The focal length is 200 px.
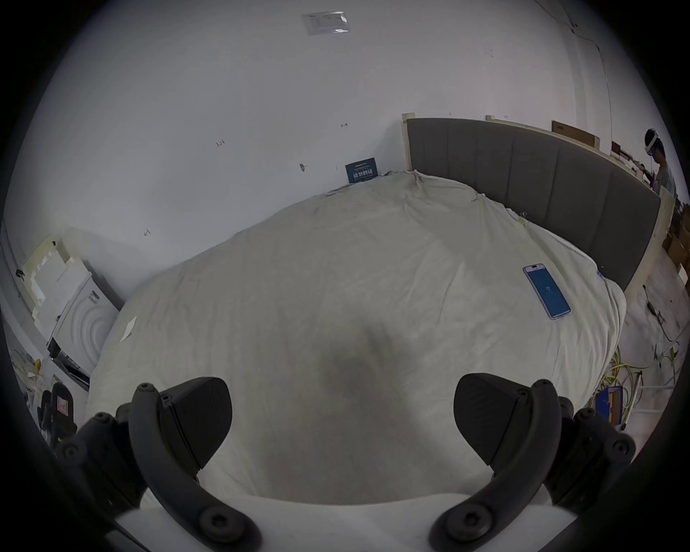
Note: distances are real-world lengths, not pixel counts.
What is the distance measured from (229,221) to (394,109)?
108.9 cm

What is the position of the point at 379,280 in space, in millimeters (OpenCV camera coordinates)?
(78, 10, 468)

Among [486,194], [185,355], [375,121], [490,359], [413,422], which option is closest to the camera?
[413,422]

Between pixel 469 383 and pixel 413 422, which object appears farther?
pixel 413 422

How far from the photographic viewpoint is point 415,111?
88.2 cm

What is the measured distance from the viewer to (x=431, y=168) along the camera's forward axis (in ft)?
2.724

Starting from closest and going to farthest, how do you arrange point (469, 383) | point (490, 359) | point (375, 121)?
point (469, 383) < point (490, 359) < point (375, 121)

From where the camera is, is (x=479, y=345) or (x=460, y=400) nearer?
(x=460, y=400)

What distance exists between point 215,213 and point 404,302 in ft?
3.356

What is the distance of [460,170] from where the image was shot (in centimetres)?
66.0

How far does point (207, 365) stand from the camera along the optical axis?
0.386m

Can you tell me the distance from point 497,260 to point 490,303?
5.26 inches

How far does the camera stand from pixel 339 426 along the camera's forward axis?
0.266m

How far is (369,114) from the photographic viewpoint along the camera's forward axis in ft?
2.787

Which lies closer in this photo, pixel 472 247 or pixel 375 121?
pixel 472 247

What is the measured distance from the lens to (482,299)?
361mm

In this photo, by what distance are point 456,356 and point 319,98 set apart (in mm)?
1132

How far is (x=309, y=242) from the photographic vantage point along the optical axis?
0.666 meters

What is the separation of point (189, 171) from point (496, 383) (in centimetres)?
120.4

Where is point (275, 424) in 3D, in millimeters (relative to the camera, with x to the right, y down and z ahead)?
(-121, 256, 279)

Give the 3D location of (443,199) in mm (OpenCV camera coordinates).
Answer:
(355, -281, 655)

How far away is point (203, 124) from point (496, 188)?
1.251 metres

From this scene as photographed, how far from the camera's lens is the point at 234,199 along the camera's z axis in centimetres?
90.3
